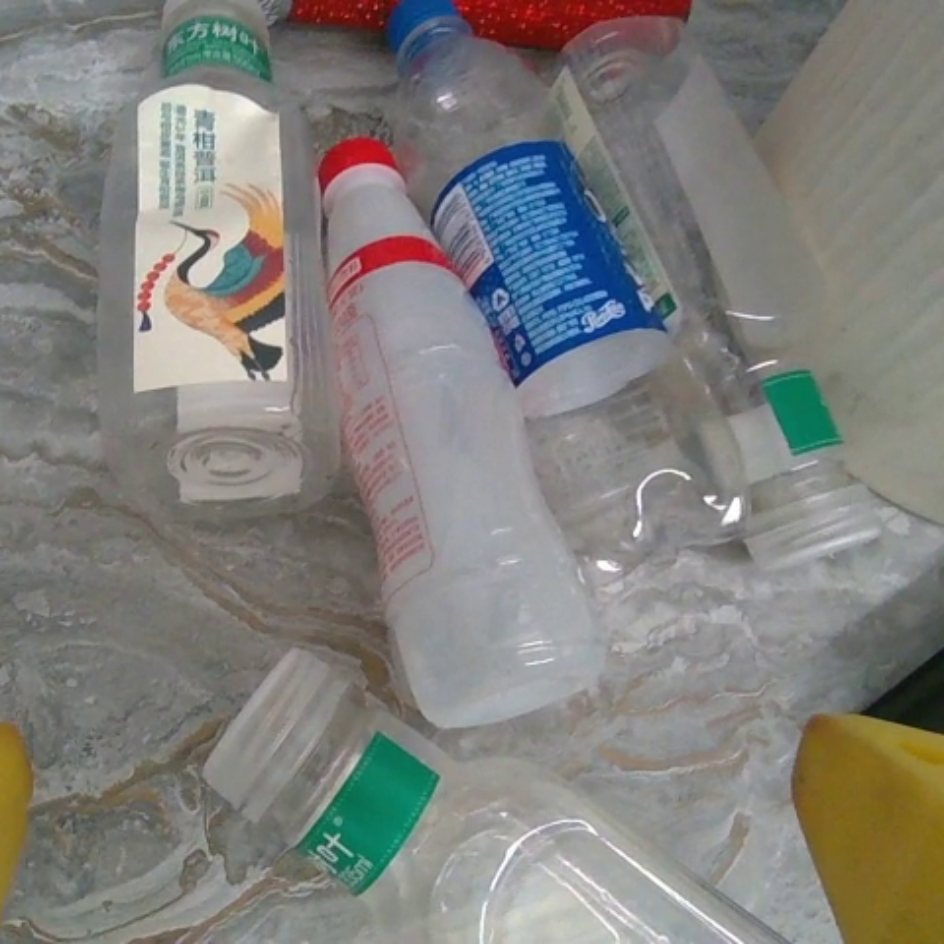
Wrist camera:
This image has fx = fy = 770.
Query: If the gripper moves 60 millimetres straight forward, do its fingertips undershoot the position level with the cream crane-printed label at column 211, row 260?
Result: Yep.
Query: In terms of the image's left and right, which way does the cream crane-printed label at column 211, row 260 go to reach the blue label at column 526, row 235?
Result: Right.
